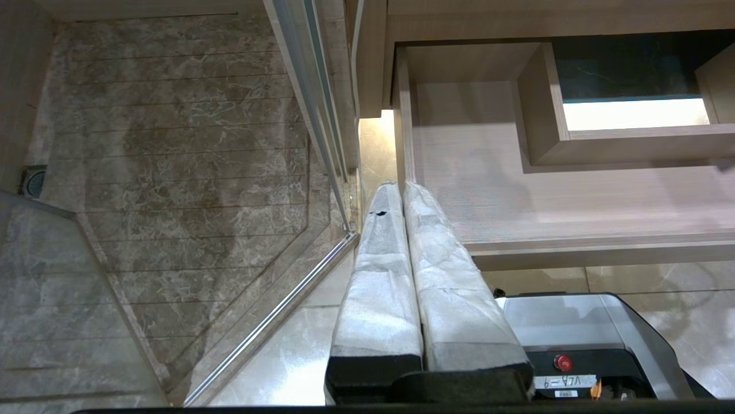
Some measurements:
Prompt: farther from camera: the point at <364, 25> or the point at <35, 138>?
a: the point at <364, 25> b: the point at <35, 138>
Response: b: the point at <35, 138>

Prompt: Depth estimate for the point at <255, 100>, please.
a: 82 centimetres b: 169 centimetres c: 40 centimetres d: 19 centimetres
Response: a: 82 centimetres

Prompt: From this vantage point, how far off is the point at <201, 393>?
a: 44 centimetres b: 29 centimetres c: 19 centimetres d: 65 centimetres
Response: d: 65 centimetres

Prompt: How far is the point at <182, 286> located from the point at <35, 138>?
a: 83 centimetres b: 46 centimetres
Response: b: 46 centimetres

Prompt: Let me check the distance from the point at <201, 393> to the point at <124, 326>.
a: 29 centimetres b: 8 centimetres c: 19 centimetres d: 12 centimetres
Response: c: 19 centimetres

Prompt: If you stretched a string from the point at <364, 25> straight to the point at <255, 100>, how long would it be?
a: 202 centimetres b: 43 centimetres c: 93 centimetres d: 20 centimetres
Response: b: 43 centimetres

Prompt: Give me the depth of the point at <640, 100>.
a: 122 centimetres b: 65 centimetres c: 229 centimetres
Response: b: 65 centimetres

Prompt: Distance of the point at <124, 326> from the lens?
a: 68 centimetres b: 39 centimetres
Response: a: 68 centimetres

